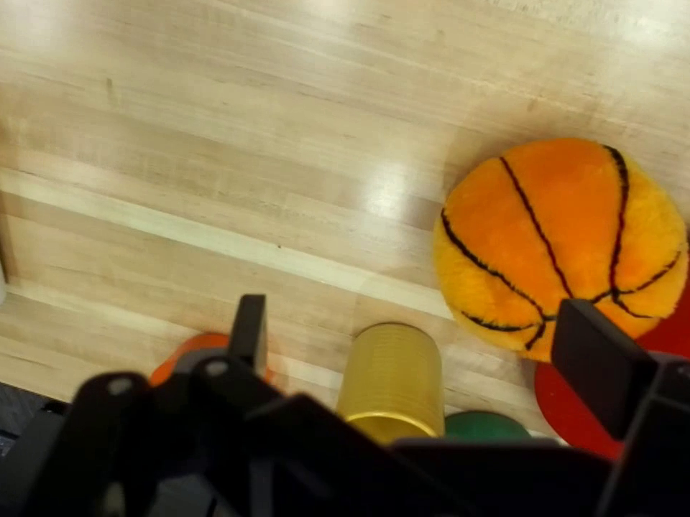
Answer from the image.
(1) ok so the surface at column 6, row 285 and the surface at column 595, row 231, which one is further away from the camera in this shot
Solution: the surface at column 6, row 285
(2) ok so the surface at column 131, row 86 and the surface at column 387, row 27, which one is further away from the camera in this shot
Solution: the surface at column 131, row 86
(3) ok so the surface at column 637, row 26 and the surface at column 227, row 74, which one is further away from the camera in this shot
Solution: the surface at column 227, row 74
